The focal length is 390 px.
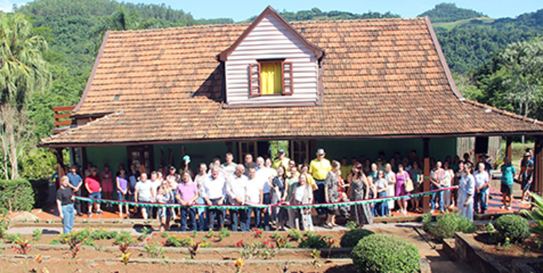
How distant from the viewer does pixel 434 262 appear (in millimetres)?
7832

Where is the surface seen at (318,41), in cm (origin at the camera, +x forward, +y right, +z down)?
(1595, 192, -387)

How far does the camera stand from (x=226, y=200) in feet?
36.2

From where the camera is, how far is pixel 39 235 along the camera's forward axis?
9492 mm

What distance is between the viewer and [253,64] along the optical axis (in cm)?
1374

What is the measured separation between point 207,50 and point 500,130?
35.7 ft

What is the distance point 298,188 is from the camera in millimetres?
9938

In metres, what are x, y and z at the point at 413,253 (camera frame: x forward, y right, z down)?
(6.57, 2.36, 1.95)

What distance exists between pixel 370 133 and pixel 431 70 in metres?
4.51

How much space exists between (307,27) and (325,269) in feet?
38.0

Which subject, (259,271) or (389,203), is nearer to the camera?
(259,271)

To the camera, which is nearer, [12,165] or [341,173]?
[341,173]

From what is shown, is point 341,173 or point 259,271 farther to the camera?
point 341,173

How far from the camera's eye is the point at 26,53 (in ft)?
53.5

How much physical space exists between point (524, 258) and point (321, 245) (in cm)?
377

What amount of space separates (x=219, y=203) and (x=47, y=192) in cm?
853

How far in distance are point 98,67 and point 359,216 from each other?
11845 mm

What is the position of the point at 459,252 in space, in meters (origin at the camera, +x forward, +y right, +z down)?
(8.11, 3.86, 2.38)

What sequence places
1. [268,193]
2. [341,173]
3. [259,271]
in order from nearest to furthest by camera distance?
1. [259,271]
2. [268,193]
3. [341,173]

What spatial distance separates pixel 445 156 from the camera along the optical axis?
46.1ft

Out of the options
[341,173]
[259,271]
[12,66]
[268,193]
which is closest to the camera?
[259,271]

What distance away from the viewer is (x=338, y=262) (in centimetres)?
757

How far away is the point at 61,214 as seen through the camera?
1026cm
